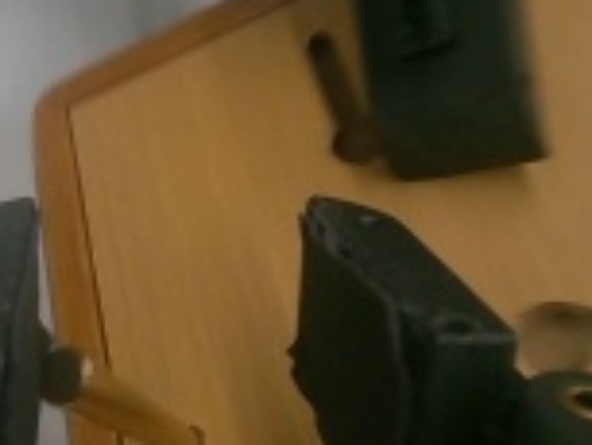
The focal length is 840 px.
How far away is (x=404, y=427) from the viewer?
0.239 ft

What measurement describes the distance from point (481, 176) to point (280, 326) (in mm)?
43

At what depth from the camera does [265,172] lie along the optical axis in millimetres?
166

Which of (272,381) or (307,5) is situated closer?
(272,381)

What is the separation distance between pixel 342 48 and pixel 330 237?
9.0cm

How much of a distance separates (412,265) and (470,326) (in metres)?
0.013

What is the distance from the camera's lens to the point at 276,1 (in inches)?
7.08

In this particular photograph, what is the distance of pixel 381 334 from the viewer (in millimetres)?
76

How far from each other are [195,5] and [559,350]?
158mm

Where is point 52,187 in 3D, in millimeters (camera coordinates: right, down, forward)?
(-53, -8, 178)

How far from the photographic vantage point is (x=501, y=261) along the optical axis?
148 mm

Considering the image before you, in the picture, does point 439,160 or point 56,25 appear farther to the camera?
point 56,25

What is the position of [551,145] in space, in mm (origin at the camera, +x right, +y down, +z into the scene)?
(41, -13, 152)

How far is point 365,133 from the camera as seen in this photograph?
162 millimetres

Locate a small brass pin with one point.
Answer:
(125, 404)

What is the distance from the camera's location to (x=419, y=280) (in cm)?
8.1

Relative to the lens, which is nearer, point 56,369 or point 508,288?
point 56,369

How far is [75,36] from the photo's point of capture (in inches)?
8.58
